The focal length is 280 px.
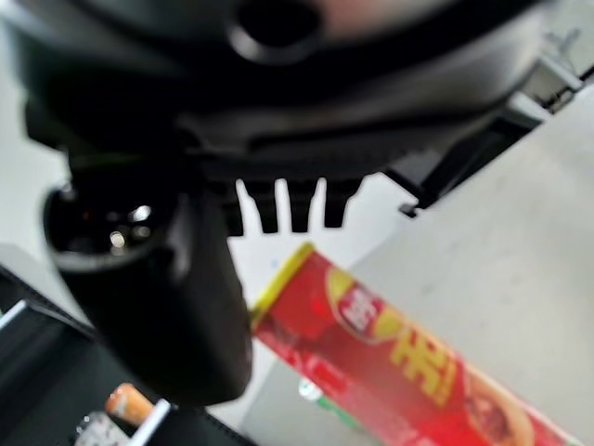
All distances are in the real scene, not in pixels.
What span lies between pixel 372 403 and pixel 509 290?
0.253 m

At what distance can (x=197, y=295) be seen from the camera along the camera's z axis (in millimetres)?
79

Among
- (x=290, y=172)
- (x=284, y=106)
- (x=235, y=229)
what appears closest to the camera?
(x=284, y=106)

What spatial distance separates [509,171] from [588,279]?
0.293m

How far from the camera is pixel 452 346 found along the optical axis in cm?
33.5

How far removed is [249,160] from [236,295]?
5.2cm

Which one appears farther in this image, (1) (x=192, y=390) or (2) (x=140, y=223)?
(1) (x=192, y=390)

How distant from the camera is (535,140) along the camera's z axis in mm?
440

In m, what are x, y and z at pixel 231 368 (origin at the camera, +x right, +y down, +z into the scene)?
(-0.024, 0.051, 0.106)

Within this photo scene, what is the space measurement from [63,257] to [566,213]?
0.406m

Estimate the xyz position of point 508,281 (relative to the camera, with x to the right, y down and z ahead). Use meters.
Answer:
(0.238, 0.054, 0.313)

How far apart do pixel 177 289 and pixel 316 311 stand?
93mm

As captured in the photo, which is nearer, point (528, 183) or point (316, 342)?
point (316, 342)

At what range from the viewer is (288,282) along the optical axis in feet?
0.509

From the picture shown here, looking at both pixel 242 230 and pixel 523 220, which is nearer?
pixel 242 230

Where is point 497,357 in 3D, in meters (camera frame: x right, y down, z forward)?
(0.192, 0.119, 0.266)

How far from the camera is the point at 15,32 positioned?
0.048 meters

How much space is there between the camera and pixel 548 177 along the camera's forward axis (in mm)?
353

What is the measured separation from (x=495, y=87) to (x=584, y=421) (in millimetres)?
238

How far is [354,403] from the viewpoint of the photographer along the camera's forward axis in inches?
5.79

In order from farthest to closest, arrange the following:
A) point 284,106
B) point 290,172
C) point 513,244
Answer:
point 513,244
point 290,172
point 284,106

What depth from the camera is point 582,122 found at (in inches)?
14.00

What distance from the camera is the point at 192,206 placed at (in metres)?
0.076
